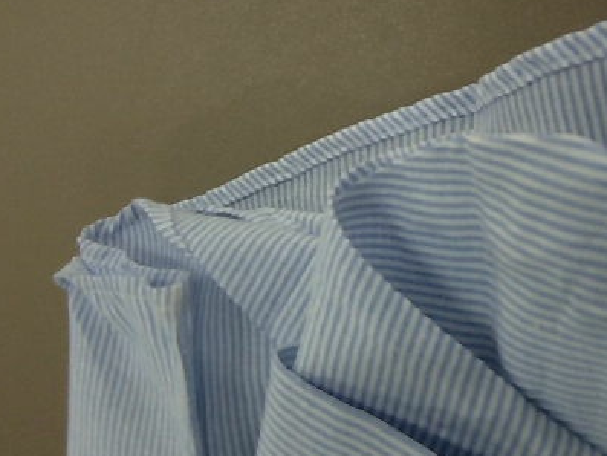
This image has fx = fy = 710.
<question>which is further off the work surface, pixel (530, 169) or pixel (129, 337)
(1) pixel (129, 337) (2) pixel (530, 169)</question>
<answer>2</answer>
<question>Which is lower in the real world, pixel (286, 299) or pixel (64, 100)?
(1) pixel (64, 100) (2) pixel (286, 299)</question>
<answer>1</answer>
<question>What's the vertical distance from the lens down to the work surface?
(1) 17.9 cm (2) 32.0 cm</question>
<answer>1</answer>
